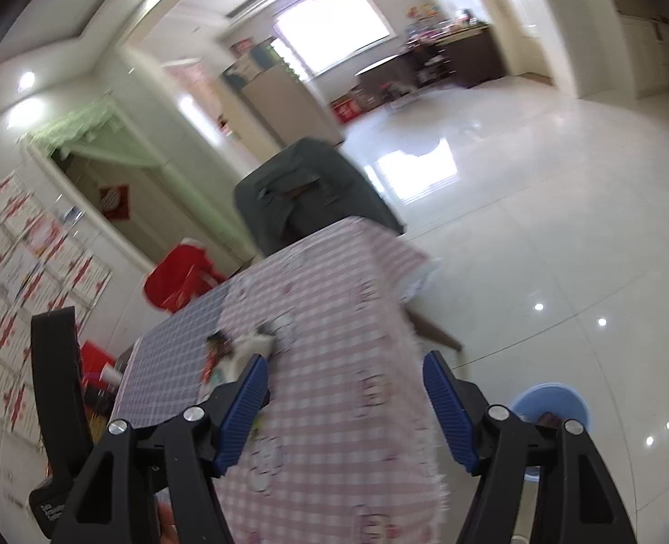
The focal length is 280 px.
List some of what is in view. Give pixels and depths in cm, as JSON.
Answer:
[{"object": "pale blue plastic basin", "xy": [551, 403], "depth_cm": 50.9}]

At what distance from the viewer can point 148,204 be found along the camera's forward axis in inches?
78.74

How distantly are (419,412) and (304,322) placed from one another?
0.688ft

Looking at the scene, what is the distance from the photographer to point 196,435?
66 millimetres

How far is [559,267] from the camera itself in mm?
865

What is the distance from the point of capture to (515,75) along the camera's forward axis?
88.33 inches

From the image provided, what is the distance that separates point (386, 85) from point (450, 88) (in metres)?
0.849

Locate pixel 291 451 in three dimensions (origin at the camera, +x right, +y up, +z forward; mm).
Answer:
(-52, -209, 279)

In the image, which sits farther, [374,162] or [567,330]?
[374,162]

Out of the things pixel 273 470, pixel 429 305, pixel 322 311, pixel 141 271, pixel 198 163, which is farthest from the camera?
pixel 198 163

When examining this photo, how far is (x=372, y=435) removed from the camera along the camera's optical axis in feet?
0.798

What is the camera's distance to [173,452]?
0.179ft

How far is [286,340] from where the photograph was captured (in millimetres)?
411

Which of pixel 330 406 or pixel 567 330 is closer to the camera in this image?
pixel 330 406

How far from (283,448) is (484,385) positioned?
30.88 inches

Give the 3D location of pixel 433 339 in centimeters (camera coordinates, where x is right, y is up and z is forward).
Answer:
(29.8, -20.0, 79.0)

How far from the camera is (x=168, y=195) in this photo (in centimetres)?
203.6

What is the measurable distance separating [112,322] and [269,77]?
312.9 centimetres
